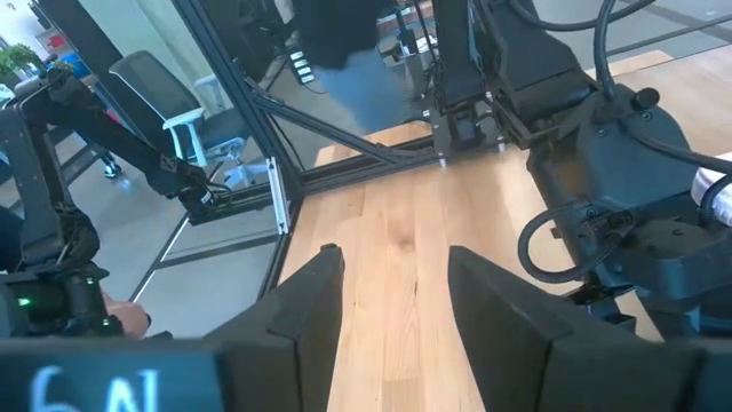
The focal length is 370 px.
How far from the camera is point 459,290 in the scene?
0.096m

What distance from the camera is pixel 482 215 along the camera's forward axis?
0.560 metres

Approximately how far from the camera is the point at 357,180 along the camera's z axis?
76.0cm

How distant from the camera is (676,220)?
0.259m

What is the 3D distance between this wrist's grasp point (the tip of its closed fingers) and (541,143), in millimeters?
242

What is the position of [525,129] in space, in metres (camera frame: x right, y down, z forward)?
(0.133, -0.062, 0.306)

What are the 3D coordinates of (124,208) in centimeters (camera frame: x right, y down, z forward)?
(-221.6, 3.5, 337.9)

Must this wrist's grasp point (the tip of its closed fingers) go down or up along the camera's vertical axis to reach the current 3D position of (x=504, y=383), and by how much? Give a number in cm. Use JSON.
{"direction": "down", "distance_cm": 1.8}

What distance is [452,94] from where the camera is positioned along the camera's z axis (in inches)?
23.67

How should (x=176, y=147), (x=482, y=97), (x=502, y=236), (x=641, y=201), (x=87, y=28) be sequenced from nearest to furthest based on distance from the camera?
(x=641, y=201) → (x=502, y=236) → (x=482, y=97) → (x=176, y=147) → (x=87, y=28)

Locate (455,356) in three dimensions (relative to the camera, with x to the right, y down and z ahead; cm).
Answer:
(10.0, 16.7, 40.9)

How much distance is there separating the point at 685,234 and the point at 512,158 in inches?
16.08

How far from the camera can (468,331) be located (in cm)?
9.1

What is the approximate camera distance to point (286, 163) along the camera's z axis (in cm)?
75.2

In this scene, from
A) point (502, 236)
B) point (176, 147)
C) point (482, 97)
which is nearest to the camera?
point (502, 236)

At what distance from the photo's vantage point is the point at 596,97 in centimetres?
24.5

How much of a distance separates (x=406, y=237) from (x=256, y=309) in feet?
1.721

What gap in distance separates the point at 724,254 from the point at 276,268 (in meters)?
0.558

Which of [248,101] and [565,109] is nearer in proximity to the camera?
[565,109]

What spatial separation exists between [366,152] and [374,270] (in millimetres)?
262

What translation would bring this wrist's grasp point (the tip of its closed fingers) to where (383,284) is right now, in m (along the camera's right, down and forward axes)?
(0.015, 0.094, 0.420)

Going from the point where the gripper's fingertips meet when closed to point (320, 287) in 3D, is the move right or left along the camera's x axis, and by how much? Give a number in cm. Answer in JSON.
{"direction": "left", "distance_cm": 2.0}

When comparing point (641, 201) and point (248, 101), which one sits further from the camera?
point (248, 101)

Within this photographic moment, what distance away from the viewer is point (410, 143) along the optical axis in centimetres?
76.7

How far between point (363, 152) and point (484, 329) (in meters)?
0.656

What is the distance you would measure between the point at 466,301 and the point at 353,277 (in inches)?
18.81

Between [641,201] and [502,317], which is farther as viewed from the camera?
[641,201]
